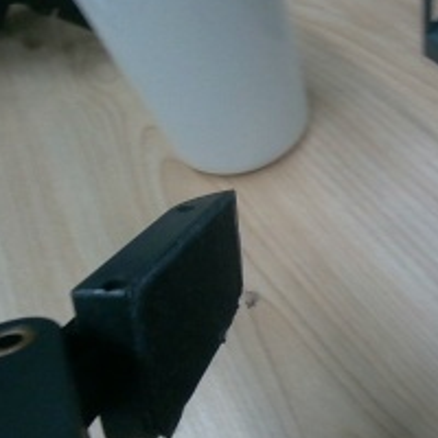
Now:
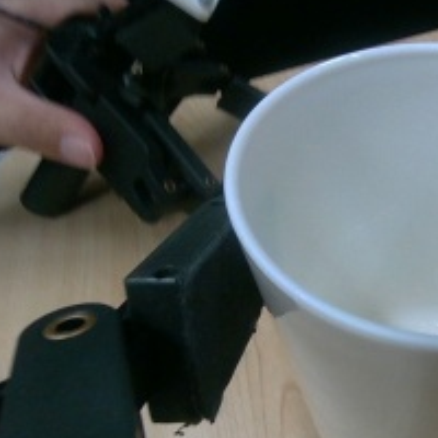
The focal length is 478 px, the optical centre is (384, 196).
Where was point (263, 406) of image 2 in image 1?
[127, 142]
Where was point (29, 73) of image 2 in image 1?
out of view
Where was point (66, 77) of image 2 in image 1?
out of view
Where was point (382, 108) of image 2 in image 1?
out of view
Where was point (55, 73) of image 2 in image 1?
out of view
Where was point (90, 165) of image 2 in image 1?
out of view
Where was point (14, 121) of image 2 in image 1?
out of view
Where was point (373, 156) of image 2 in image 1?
out of view
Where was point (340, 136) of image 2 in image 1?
out of view
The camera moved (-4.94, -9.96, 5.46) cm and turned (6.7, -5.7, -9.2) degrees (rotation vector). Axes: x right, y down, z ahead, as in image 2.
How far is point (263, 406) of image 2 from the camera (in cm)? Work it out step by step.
In image 1: (127, 142)
Lens distortion: small
Corrected for the turn = (127, 142) rotated by (-6.7, 5.7, 9.2) degrees = (194, 165)
Parallax in y = 165 - 406 = -241 px
Pixels from centre = 165 - 196 = -31 px
Depth = (focal length * move down - pixels from centre * move ahead) / parallax = (478 * (-9.96) - (-31) * 5.46) / (-241) = (-4760.88 - (-169.26)) / (-241) = -4591.62 / (-241) = 19.1 cm
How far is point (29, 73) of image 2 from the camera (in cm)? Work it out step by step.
In image 1: out of view, so can't triangulate
Depth: about 20.6 cm
